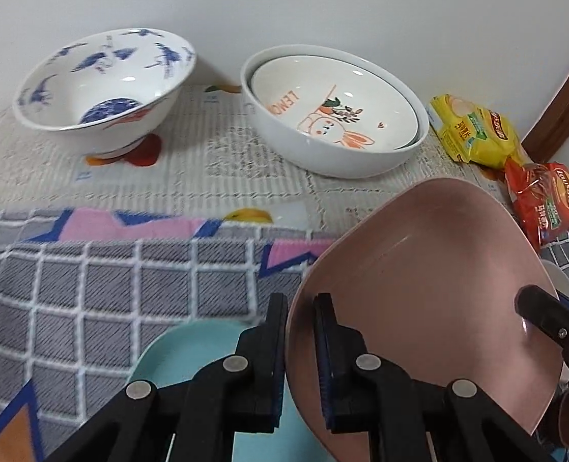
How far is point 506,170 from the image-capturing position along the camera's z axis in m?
0.329

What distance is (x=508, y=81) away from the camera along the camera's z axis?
403 mm

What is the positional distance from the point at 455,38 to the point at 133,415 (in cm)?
51.1

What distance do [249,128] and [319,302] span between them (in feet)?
0.877

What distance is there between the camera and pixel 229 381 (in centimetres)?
7.1

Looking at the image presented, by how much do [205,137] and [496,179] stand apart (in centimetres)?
40.0

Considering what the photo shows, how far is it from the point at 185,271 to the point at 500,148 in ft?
1.394

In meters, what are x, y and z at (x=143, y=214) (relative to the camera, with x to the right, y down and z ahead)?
(-0.112, -0.012, 0.232)

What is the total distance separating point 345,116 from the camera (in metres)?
0.350

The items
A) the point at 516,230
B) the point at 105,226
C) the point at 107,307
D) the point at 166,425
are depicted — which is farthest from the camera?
the point at 105,226

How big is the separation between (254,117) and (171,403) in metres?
0.238

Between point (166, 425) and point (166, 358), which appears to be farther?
point (166, 358)

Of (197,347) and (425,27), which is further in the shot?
(425,27)

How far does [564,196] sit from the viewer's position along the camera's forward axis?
0.308 meters

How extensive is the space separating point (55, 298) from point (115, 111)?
206mm

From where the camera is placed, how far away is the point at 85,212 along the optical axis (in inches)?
8.78

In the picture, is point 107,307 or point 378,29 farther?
point 378,29

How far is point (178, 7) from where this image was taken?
0.274 meters

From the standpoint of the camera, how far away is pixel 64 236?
0.666 feet

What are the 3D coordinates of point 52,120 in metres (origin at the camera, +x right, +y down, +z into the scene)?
(-0.239, -0.110, 0.241)

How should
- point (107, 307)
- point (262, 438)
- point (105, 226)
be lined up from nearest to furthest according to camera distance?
point (262, 438) → point (107, 307) → point (105, 226)

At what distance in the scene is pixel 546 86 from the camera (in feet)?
1.337

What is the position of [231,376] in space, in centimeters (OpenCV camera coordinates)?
(-1.4, 3.7, 7.2)
